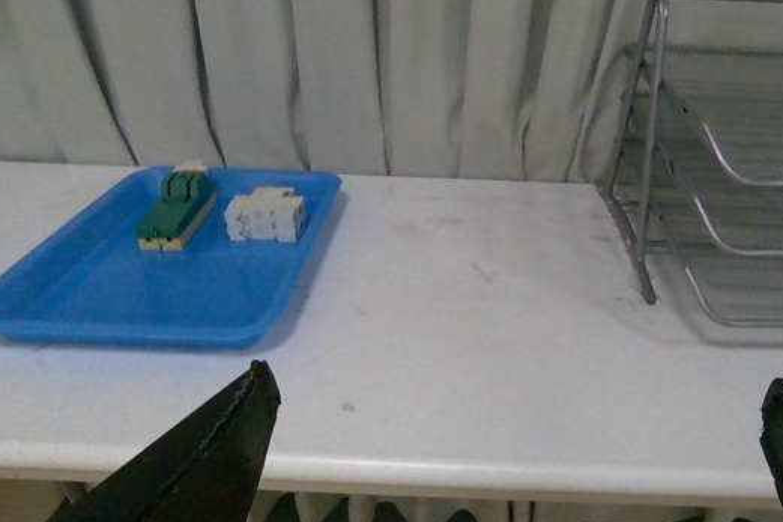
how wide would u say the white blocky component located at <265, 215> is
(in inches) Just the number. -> 3.4
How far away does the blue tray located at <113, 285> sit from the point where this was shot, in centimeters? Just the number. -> 58.0
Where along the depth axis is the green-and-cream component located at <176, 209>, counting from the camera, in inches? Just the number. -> 26.2
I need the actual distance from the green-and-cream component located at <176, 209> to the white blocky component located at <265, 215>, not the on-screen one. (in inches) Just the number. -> 4.1
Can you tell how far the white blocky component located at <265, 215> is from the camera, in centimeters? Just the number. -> 65.2
